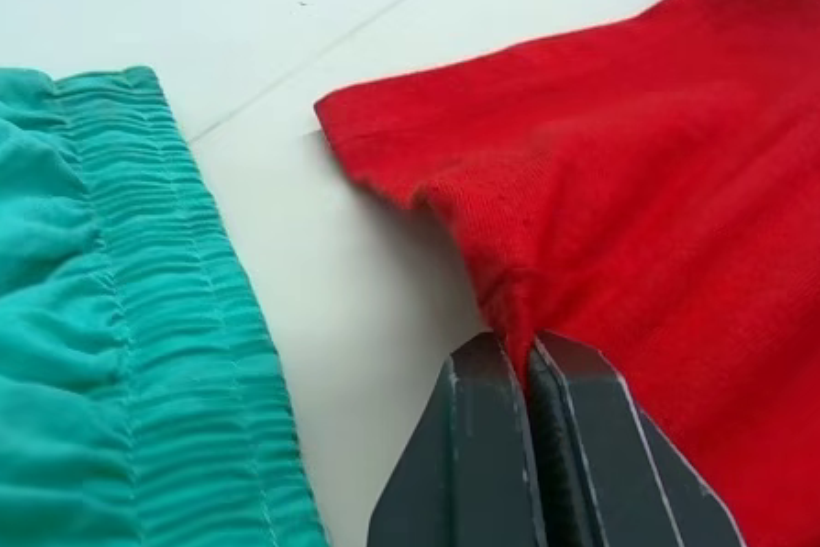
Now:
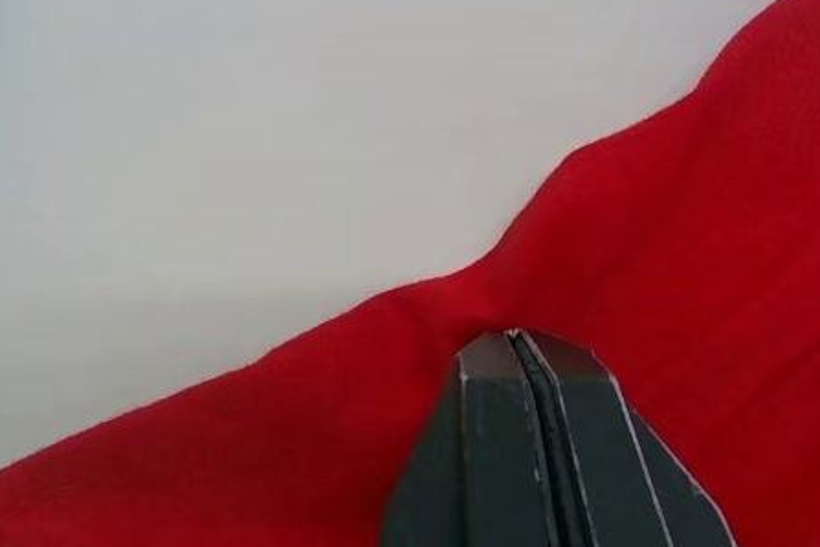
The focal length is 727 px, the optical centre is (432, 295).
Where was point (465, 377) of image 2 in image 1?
on the gripper
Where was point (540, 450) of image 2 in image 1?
on the gripper
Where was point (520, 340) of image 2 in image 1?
on the gripper
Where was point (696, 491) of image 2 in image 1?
on the gripper
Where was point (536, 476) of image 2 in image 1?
on the gripper
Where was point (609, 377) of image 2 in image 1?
on the gripper
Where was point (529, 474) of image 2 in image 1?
on the gripper
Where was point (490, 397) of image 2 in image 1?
on the gripper
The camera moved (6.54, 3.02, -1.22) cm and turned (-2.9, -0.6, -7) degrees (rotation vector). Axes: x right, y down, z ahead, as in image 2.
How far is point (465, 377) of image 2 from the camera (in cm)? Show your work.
Same point in image 1: it moves with the camera, so can't triangulate
Depth by eye ≈ 7.2 cm
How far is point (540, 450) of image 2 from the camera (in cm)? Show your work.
Same point in image 1: it moves with the camera, so can't triangulate
Depth by eye ≈ 6.5 cm
